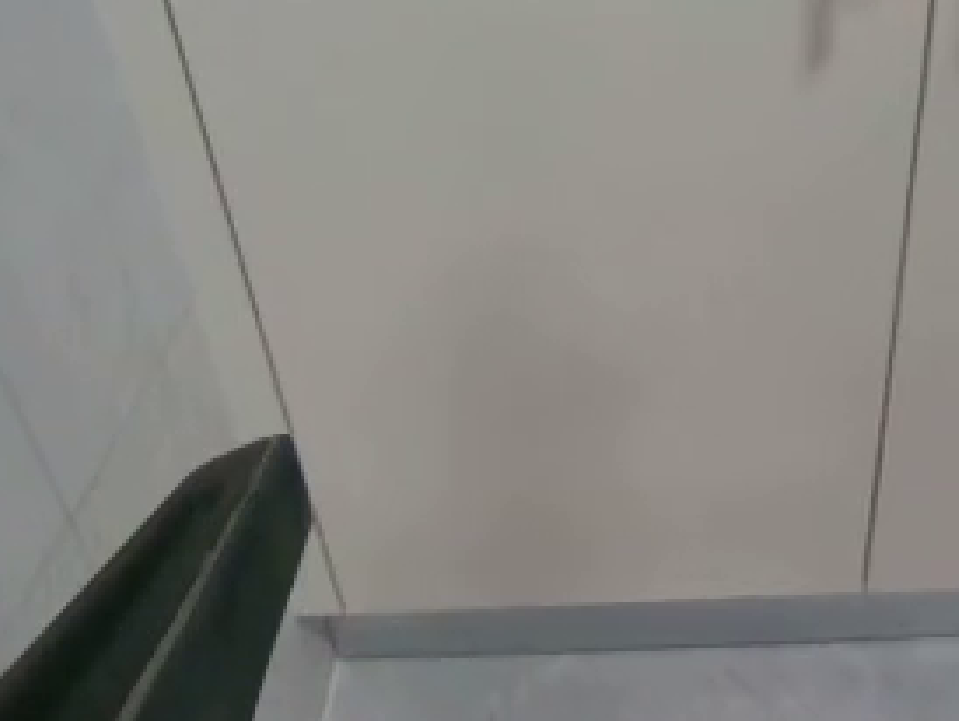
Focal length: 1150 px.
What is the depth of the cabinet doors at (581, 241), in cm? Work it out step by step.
Physical size ~ 38.5 cm
Endpoints: (243, 241), (901, 241)
Apparent size = 901 - 243 = 658 px
Distance = focal length * physical size / apparent size = 1150 * 38.5 / 658 = 67.3 cm
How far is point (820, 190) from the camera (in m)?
0.655
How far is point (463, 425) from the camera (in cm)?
75.4
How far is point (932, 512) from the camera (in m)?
0.819
